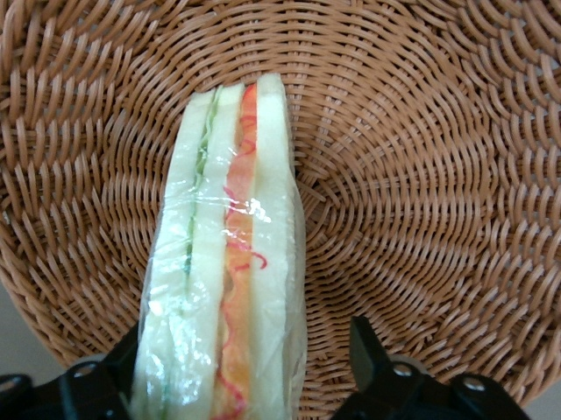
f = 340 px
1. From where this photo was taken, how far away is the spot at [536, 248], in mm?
Around 165 mm.
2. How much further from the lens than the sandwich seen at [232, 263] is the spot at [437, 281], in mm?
Close to 86 mm.
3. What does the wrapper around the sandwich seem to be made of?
Clear plastic
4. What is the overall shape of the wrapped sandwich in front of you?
Long and narrow
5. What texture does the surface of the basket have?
A woven texture
